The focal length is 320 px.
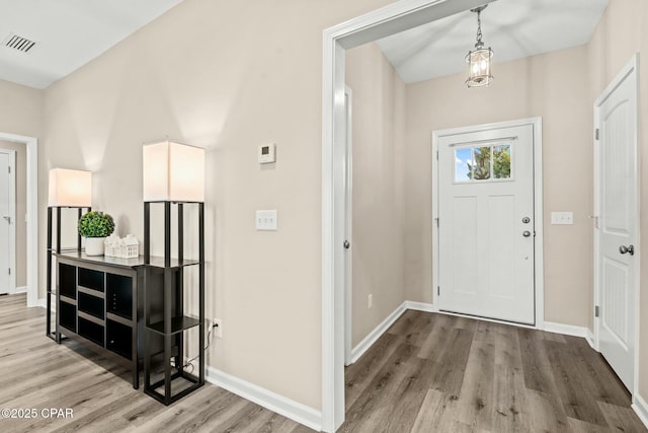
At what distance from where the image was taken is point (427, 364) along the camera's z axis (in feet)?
8.04

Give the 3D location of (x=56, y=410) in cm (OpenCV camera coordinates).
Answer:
(-153, 110, 184)

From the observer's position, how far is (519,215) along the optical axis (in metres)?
3.29

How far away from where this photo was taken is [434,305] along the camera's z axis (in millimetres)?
3736

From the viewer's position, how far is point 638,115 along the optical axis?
191cm

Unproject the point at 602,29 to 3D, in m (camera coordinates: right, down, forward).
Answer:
(2.22, -1.48, 2.57)

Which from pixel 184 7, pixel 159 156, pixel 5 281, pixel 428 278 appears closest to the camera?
pixel 159 156

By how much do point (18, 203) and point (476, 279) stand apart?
611cm

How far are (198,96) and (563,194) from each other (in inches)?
131

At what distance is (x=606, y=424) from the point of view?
5.72ft

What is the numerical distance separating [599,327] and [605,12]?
8.12 feet

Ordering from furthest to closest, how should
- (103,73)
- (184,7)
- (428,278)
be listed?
(428,278)
(103,73)
(184,7)

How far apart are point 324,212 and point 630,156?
2.00 metres

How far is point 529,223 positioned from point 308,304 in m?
2.62

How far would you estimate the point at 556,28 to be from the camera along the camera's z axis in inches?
109

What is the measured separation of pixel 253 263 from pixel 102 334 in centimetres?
151

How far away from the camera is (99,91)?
3.12 meters

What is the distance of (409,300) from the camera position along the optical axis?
3.89 meters

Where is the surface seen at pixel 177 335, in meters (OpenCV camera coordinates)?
(-1.01, 0.82, 2.24)

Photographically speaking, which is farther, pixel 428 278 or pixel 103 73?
pixel 428 278

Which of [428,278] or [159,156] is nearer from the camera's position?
[159,156]

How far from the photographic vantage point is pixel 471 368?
2.38m

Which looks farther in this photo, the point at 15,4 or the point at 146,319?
the point at 15,4
